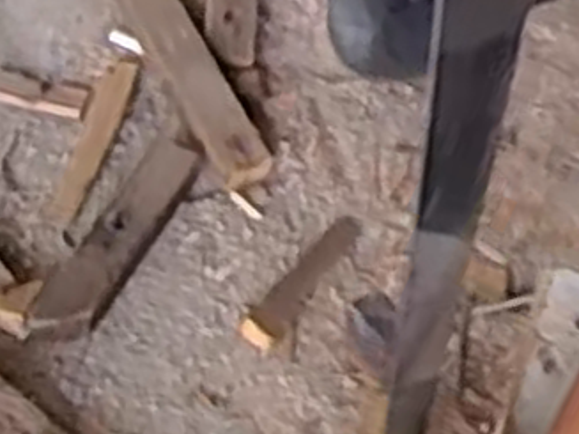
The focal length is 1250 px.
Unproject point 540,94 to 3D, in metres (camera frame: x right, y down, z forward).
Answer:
(0.152, -0.074, 0.767)

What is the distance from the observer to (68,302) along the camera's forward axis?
64.9 centimetres

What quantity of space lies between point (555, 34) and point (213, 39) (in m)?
0.211

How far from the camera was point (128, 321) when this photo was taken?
667mm

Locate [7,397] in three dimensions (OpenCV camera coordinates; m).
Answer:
(-0.141, 0.091, 0.617)

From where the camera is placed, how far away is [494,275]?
70.9 centimetres

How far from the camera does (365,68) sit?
0.756 m

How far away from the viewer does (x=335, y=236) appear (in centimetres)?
70.3

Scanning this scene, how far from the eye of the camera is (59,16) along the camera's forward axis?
76.6cm

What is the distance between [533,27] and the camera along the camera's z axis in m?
0.783

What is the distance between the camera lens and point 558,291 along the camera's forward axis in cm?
41.3

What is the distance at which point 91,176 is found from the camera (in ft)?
2.319

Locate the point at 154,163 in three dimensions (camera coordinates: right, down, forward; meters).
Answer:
(-0.076, -0.030, 0.700)
